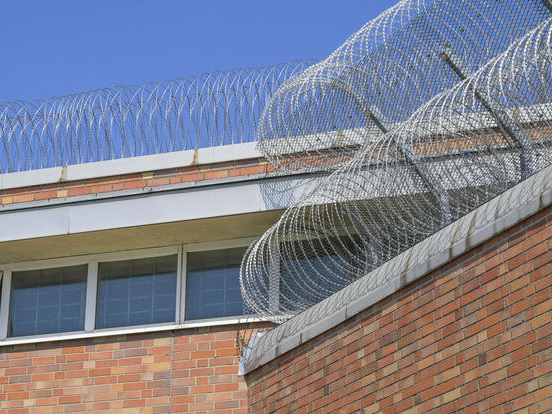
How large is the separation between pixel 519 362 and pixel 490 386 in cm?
33

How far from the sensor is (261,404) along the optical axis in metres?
10.9

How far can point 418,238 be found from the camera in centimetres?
937

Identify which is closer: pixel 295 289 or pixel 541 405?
pixel 541 405

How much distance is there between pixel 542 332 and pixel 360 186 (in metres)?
2.90

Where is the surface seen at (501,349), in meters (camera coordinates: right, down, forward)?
(1.48, 0.94, 7.46)

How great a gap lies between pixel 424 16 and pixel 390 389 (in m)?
3.17

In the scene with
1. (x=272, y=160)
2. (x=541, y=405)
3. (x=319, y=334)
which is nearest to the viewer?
(x=541, y=405)

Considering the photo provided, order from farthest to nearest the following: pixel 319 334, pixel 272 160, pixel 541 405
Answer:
pixel 272 160 > pixel 319 334 > pixel 541 405

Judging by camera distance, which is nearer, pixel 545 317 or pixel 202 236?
pixel 545 317

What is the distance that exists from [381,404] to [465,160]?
203 cm

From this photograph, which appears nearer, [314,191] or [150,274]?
[314,191]

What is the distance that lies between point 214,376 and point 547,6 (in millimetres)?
5469

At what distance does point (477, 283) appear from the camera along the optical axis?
784cm

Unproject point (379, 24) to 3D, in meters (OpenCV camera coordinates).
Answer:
(0.92, -1.63, 10.11)

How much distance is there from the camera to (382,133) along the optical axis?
10.5m

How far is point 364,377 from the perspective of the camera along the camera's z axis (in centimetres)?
905

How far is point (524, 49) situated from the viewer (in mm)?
7629

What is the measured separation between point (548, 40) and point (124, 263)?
6.81 metres

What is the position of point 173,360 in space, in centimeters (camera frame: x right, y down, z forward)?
(-109, 164, 1208)

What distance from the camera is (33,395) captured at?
12.4m

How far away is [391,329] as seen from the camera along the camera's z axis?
28.9 ft

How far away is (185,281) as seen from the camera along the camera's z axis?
41.3ft
